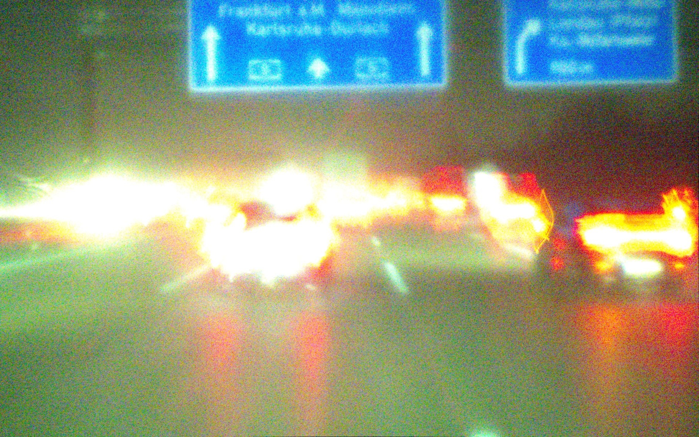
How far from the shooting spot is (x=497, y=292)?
44.2m

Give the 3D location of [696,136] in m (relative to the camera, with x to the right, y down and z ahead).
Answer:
(12.19, -2.69, 43.55)

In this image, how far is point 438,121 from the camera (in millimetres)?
43792

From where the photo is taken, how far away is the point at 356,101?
144 feet

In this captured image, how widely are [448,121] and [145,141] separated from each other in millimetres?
10662

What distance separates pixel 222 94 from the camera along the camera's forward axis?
43791mm

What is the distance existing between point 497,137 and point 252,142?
8.63 metres

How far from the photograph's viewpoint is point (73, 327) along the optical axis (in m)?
14.1

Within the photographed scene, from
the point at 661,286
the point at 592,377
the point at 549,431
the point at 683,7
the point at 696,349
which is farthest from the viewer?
the point at 683,7

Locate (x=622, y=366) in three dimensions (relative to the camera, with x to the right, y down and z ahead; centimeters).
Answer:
(250, 137, 1134)

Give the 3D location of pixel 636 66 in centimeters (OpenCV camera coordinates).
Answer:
(1011, -512, 4358)

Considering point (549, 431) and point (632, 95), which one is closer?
point (549, 431)

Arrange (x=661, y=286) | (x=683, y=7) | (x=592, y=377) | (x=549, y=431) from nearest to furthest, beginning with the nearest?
1. (x=549, y=431)
2. (x=592, y=377)
3. (x=661, y=286)
4. (x=683, y=7)

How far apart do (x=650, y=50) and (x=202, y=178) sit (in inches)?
643

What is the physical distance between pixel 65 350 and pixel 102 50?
110 ft

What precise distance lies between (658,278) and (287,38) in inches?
1113

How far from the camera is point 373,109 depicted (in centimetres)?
4388

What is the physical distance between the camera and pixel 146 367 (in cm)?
1099

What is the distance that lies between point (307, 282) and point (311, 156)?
28016 millimetres

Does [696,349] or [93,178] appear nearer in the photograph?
[696,349]

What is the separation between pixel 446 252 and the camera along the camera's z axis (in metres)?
43.9

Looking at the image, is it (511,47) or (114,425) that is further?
(511,47)

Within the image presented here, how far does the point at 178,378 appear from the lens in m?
10.3
